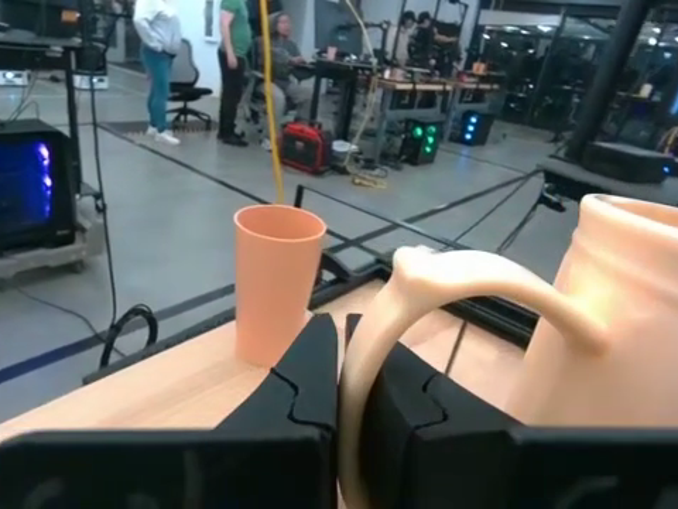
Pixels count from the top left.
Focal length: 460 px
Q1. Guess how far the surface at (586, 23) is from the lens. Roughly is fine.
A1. 5.3m

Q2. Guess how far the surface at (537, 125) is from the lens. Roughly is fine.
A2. 5.7m

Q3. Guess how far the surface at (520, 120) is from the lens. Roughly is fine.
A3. 5.8m

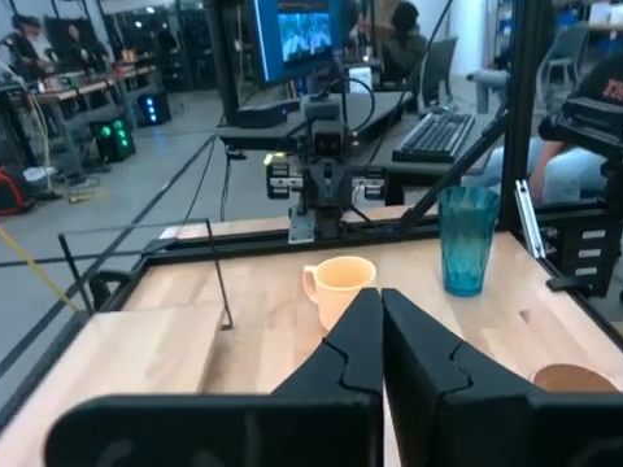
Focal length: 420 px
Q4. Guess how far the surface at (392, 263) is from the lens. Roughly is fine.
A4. 0.8m

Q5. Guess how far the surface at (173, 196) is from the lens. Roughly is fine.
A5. 3.7m

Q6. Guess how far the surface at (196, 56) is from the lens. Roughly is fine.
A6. 5.5m

